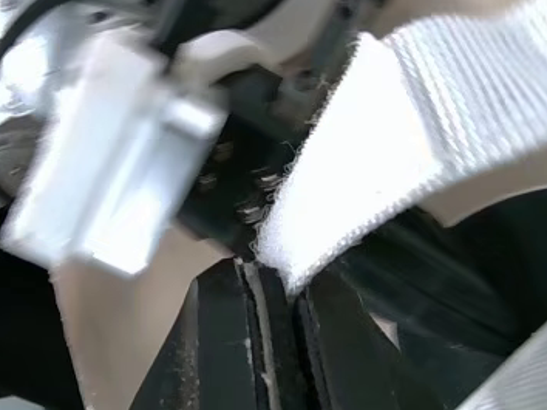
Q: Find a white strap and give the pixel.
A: (485,99)
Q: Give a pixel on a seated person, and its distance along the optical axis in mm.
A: I can't answer that: there isn't a seated person in the photo.
